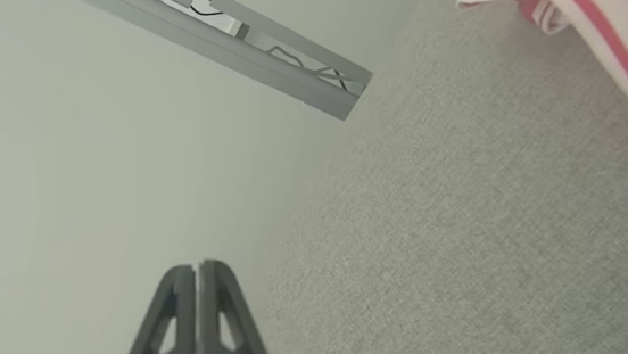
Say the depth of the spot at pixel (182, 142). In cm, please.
74.3 cm

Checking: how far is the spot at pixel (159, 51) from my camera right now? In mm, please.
689 mm

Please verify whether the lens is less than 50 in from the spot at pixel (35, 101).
yes

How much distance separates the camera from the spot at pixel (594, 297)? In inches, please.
7.9 in

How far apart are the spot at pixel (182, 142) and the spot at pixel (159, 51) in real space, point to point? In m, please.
0.122 m

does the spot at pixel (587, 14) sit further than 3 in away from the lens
yes

